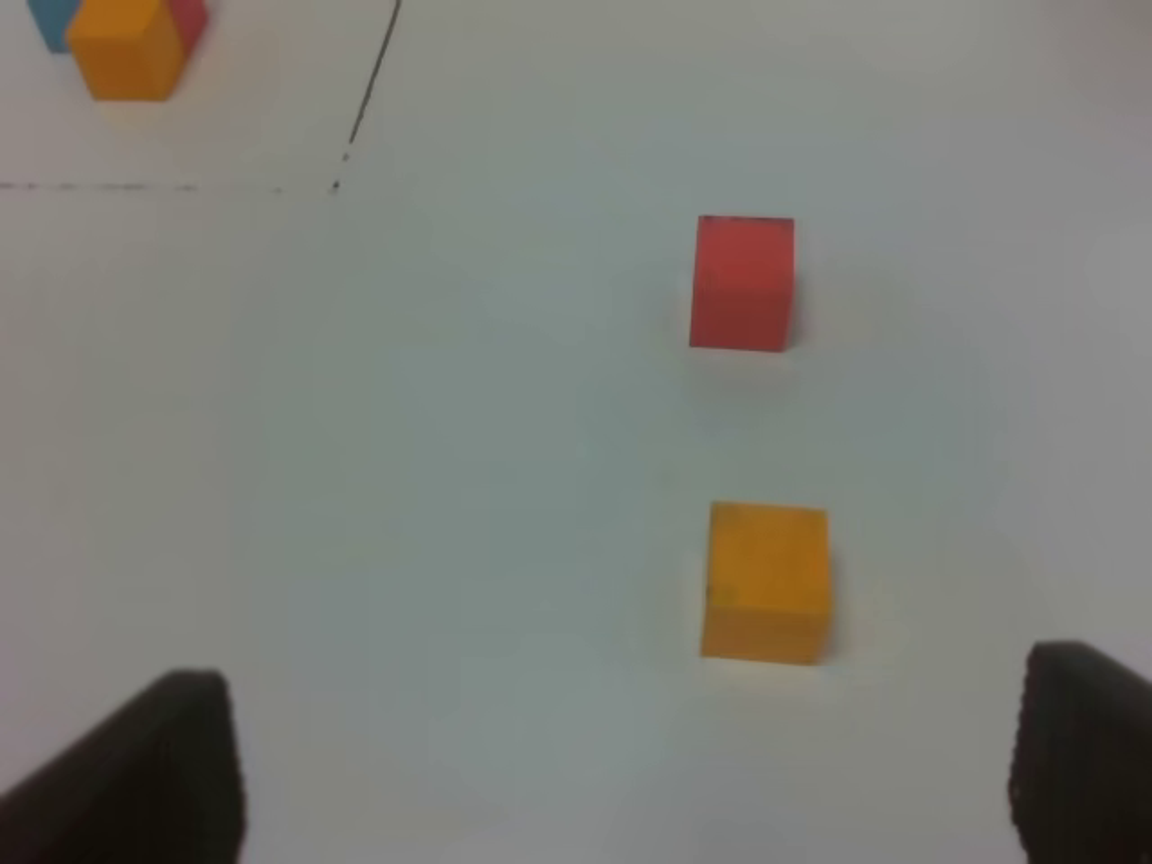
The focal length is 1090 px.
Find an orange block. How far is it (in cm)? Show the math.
Position in the image: (769, 571)
Edge pixels: (764, 661), (776, 507)
Span in the image = √((776 - 764)² + (661 - 507)²) = 154 px
Actual span ≈ 5.2 cm
Distance from the camera = focal length · actual span / span in the image = 1090 · 5.2 / 154 = 36.8 cm
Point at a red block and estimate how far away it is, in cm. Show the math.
Position in the image: (746, 256)
Edge pixels: (739, 347), (748, 218)
Span in the image = √((748 - 739)² + (347 - 218)²) = 129 px
Actual span ≈ 5.3 cm
Distance from the camera = focal length · actual span / span in the image = 1090 · 5.3 / 129 = 44.8 cm
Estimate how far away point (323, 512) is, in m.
0.414
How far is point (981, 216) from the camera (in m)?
0.521
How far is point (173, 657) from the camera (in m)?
0.376
